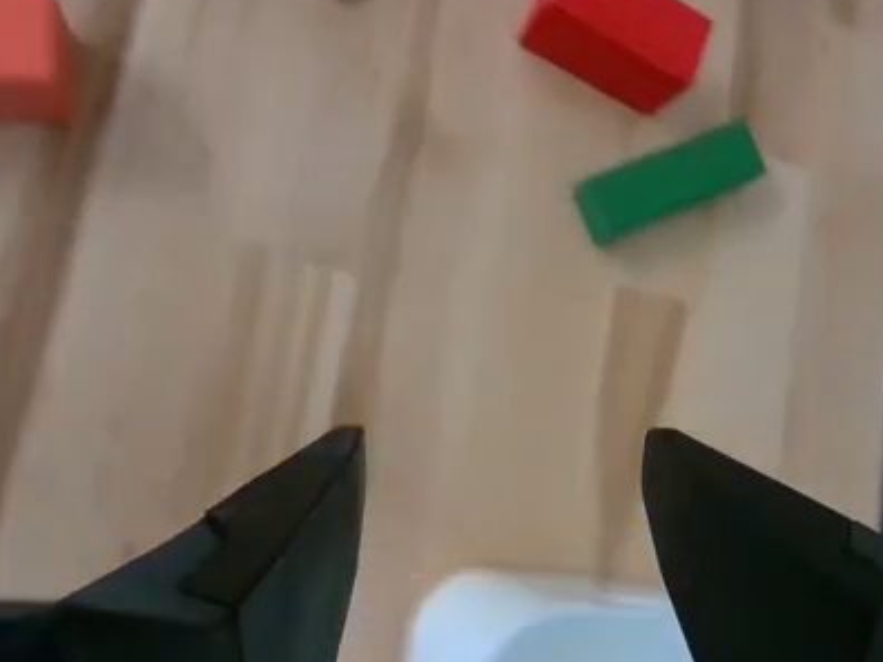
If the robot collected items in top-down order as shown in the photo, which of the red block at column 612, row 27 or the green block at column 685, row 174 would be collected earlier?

the red block

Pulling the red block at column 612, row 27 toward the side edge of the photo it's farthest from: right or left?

left

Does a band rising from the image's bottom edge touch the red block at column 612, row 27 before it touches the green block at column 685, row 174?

no

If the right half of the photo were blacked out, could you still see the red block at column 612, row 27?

no

